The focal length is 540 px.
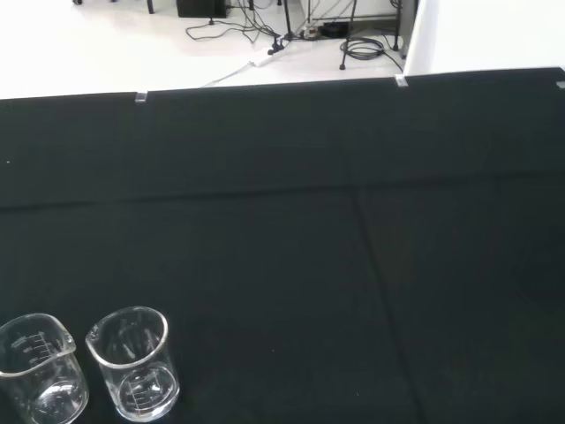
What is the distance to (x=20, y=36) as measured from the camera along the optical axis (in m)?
2.78

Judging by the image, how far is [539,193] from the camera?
782 millimetres

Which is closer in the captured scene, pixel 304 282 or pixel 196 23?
pixel 304 282

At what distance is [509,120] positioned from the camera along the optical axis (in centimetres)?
93.7

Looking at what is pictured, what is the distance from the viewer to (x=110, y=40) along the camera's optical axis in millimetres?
2749

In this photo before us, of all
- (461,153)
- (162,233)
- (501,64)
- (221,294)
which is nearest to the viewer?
(221,294)

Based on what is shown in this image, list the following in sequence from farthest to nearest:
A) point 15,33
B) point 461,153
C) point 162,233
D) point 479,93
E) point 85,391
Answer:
point 15,33 > point 479,93 > point 461,153 > point 162,233 > point 85,391

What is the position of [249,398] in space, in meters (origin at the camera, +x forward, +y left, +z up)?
(0.540, 0.035, -0.185)

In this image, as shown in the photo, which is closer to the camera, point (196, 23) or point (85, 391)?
point (85, 391)

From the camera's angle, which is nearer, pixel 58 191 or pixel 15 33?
pixel 58 191

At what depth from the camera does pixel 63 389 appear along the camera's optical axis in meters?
0.52

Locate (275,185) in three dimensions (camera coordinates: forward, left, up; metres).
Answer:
(0.802, 0.014, 0.040)

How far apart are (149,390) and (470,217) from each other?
478mm

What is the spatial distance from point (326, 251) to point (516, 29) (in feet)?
3.66

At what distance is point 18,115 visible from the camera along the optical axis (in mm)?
964

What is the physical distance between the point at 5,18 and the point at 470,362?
3.20 meters

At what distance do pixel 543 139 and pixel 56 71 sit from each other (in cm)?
224.0

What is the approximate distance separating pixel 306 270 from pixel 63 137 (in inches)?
19.79

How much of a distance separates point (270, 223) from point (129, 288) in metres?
0.20

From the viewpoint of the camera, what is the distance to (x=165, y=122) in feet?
3.09

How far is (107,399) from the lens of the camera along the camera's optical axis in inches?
21.27

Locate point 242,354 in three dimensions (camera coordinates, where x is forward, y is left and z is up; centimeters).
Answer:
(57.9, 4.6, -15.2)

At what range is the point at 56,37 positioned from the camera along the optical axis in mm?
2770
